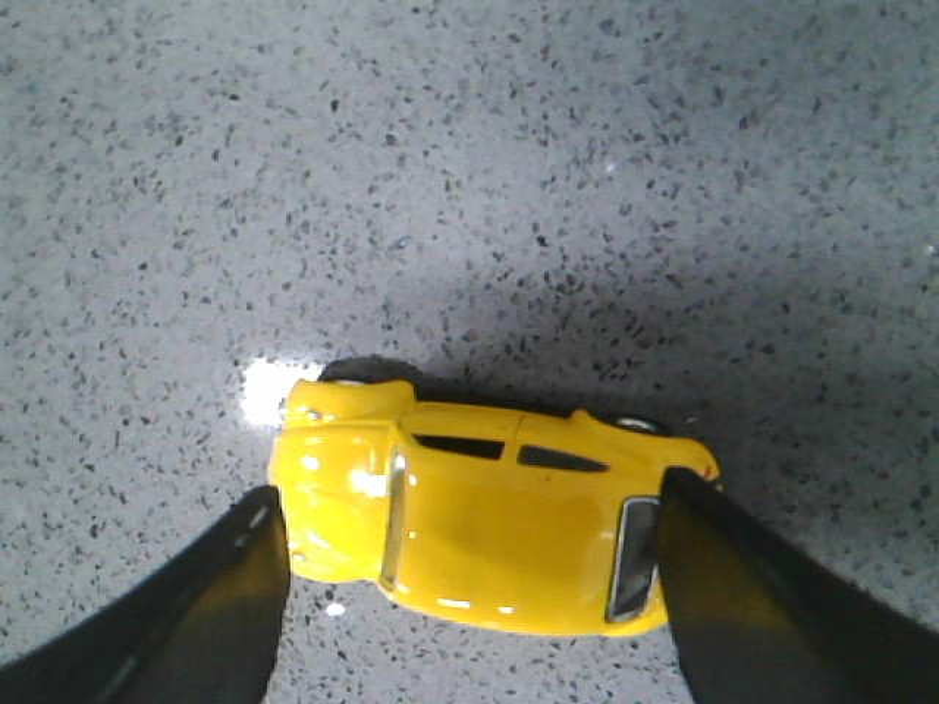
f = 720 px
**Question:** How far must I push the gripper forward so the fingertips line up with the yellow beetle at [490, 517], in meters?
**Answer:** roughly 0.025m

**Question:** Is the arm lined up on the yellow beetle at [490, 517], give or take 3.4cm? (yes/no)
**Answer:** yes

